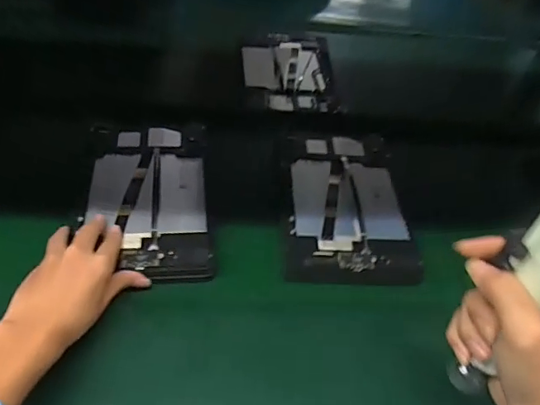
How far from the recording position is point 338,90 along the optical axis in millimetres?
793

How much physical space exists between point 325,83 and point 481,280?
0.560 metres

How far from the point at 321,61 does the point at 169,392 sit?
621 mm

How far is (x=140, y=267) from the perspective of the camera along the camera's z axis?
0.503 m

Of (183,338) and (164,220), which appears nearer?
(183,338)

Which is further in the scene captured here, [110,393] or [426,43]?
[426,43]

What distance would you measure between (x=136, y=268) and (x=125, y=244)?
0.032 meters

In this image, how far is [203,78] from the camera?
3.614 ft

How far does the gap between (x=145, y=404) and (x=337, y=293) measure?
0.696ft

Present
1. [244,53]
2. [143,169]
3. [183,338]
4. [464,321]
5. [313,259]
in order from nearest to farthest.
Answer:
[464,321] < [183,338] < [313,259] < [143,169] < [244,53]

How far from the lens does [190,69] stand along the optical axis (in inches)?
42.60

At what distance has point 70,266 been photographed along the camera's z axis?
1.428ft

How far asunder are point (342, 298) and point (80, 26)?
2.432ft

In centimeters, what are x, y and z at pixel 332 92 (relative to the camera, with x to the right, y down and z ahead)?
(10.0, -17.7, 78.6)

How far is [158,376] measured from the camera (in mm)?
446

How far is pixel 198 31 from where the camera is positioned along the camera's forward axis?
106.0 centimetres

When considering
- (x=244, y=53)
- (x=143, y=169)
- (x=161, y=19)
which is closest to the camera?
(x=143, y=169)

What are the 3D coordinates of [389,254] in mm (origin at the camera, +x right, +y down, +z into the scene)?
(132, 58, 541)

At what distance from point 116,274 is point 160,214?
0.307ft

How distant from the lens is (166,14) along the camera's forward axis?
3.344ft

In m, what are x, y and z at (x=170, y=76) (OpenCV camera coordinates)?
(-0.215, -0.273, 1.063)

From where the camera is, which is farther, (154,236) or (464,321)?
(154,236)

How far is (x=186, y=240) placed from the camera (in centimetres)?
53.6
